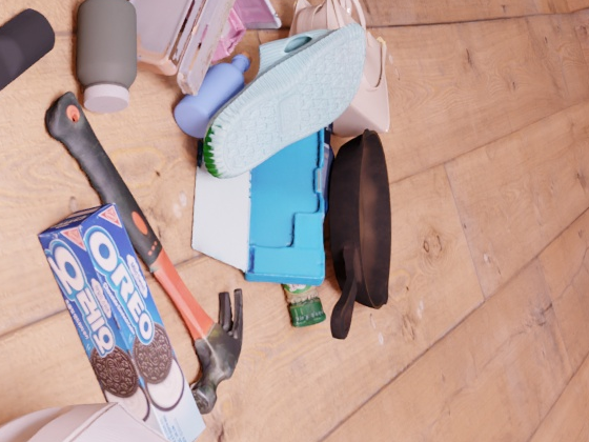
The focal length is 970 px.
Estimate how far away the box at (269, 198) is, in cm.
112.4
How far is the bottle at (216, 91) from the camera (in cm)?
108.9
